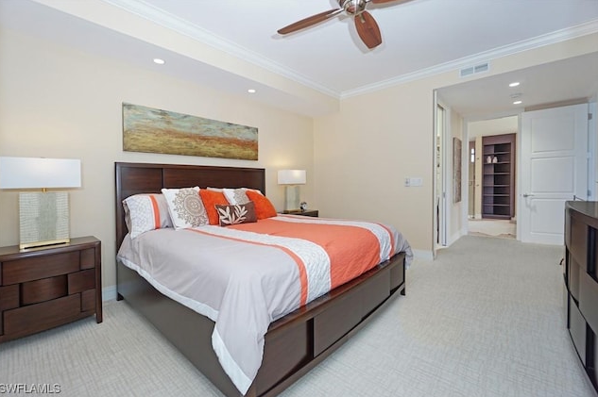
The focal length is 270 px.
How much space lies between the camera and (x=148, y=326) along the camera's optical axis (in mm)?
2239

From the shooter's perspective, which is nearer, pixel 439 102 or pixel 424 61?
pixel 424 61

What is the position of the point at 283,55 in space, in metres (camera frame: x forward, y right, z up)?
(3.39, -0.19, 1.78)

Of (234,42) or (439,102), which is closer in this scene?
(234,42)

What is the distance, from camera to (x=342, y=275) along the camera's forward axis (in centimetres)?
187

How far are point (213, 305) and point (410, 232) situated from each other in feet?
11.6

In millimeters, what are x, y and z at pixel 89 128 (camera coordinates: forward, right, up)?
(2665, -2058, 685)

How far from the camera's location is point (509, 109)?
16.9 feet

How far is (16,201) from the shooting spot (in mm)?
2296

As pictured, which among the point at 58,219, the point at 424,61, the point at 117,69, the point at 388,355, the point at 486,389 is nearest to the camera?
the point at 486,389

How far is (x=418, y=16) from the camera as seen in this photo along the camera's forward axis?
2.64 m

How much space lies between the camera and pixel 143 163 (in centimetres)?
298

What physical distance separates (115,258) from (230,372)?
2251 millimetres

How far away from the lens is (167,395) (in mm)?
1493

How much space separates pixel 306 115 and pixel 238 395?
454 centimetres

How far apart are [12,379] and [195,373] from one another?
1073 mm

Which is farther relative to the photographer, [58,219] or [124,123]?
[124,123]

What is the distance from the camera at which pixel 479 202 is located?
864 cm

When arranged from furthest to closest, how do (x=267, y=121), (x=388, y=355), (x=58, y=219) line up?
(x=267, y=121), (x=58, y=219), (x=388, y=355)

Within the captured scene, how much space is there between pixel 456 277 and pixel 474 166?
6.74 meters

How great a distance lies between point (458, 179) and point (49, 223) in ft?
21.1

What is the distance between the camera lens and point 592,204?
2058 millimetres

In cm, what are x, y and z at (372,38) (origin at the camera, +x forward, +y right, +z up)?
(229, 62, 134)
